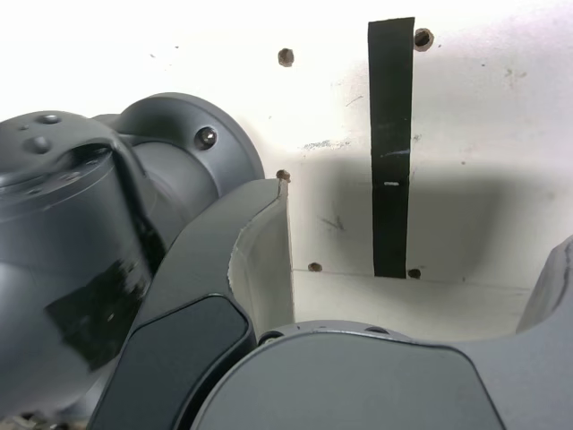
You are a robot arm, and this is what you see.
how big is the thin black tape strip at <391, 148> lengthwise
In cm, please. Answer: Roughly 15 centimeters at its longest.
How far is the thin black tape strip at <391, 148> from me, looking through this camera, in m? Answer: I'd estimate 0.18 meters.
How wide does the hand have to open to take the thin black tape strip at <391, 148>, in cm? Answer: I'd say 2 centimeters.
